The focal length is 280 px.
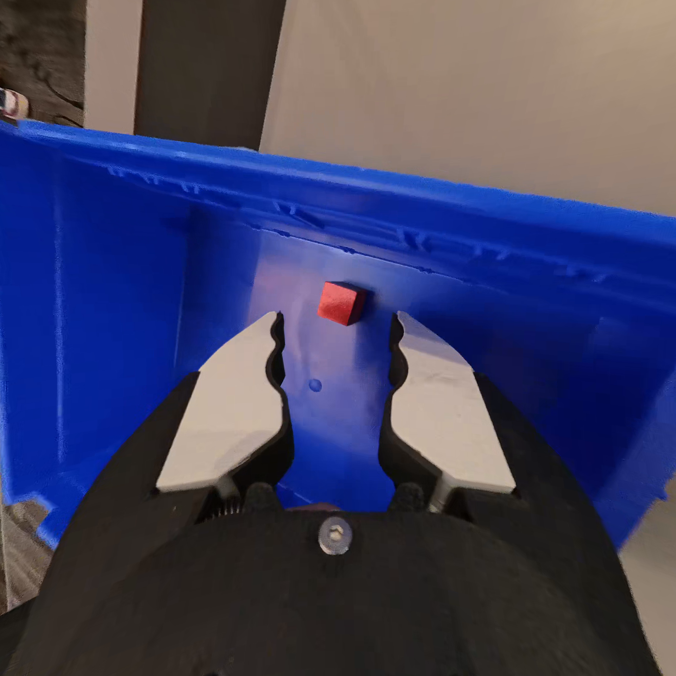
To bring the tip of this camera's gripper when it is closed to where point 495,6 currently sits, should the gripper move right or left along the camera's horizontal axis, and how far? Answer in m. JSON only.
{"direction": "right", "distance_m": 0.073}

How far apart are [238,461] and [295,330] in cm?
13.6

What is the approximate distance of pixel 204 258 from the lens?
8.46 inches

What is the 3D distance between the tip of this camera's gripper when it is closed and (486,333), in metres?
0.080

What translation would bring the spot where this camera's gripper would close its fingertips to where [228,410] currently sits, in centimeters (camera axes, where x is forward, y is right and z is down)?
(-6.6, -3.0, 3.0)

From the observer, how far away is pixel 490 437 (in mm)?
70

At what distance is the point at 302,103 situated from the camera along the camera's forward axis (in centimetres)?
17.1

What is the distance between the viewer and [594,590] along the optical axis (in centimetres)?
4.6

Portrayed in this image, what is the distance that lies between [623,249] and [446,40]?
0.502ft

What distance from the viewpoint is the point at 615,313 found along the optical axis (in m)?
0.116

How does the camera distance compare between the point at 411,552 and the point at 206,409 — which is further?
the point at 206,409

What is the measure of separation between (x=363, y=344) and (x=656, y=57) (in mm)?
175

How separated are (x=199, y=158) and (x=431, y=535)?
0.107 metres

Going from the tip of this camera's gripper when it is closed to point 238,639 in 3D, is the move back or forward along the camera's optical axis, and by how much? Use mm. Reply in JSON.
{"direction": "back", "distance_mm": 104}

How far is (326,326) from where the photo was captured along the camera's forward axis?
18.7cm

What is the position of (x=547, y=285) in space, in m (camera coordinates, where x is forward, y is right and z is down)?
(0.106, 0.079, -0.020)

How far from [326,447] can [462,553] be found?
165mm

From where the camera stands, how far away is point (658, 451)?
95 millimetres

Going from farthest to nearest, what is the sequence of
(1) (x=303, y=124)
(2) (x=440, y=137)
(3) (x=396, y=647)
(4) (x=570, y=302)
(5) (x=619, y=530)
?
(1) (x=303, y=124) > (2) (x=440, y=137) > (4) (x=570, y=302) > (5) (x=619, y=530) > (3) (x=396, y=647)

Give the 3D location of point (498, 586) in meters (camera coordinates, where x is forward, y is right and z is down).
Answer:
(0.043, 0.024, 0.038)

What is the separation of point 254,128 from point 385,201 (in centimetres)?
16.7

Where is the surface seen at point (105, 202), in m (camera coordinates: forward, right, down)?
(0.164, -0.135, -0.078)

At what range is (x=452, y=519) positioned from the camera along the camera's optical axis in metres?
0.051

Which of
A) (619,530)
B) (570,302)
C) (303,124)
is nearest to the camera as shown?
(619,530)

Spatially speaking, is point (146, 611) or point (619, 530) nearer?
point (146, 611)

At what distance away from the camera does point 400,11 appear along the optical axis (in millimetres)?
145

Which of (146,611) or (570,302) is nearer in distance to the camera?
(146,611)
